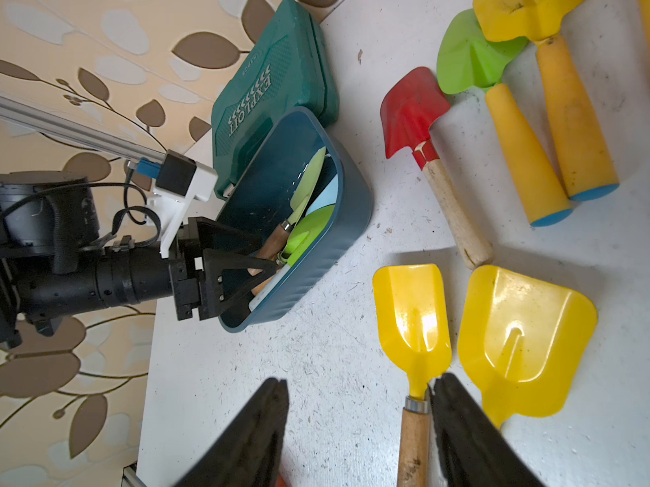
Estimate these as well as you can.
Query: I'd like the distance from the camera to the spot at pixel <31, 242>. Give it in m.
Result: 0.240
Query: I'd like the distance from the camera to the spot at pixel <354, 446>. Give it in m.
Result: 0.267
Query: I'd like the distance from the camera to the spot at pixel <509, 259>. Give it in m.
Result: 0.192
